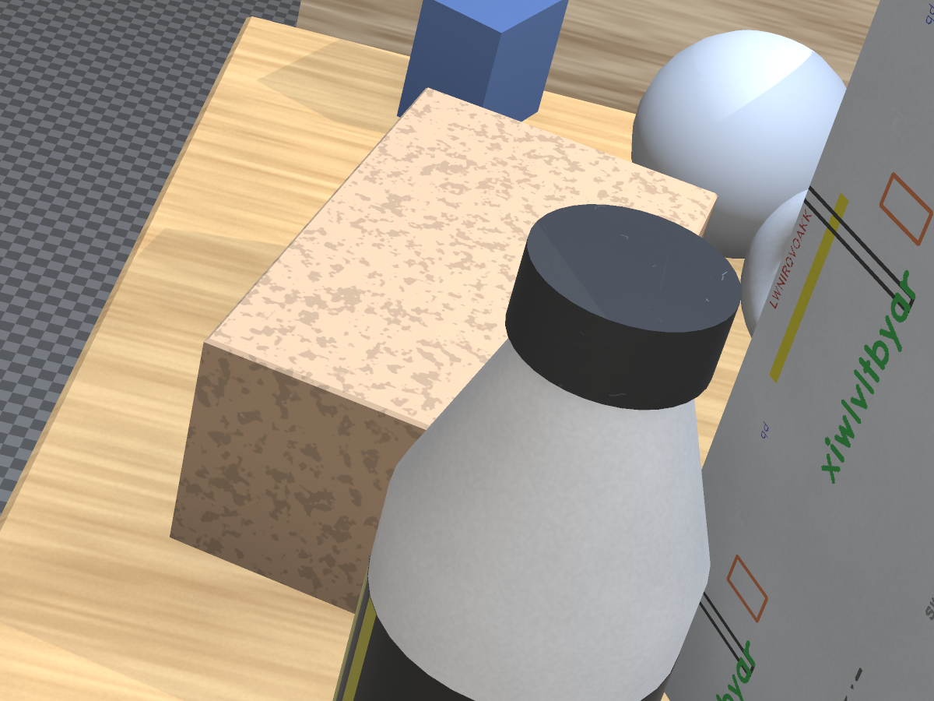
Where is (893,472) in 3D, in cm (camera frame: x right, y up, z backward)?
(7.6, -2.2, -34.0)

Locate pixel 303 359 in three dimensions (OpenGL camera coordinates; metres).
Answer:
(-0.033, -0.002, -0.391)

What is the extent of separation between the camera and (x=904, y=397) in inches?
13.22

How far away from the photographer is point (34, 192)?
2.02 metres

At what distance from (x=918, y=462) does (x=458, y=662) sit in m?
0.10

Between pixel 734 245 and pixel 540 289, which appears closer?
pixel 540 289

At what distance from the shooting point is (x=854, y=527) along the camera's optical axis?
35.1cm

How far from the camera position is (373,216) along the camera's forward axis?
1.448 feet

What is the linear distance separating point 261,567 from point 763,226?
155 mm

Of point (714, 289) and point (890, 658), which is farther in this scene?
point (890, 658)

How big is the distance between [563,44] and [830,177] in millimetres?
569

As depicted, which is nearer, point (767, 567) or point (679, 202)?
point (767, 567)

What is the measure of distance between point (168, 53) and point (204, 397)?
1.98 meters

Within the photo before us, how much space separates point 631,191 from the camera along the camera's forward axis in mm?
477

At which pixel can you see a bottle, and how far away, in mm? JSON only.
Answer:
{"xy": [557, 484], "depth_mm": 259}

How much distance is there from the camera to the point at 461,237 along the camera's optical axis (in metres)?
0.44

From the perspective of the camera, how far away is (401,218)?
0.44 metres

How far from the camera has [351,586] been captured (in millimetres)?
411
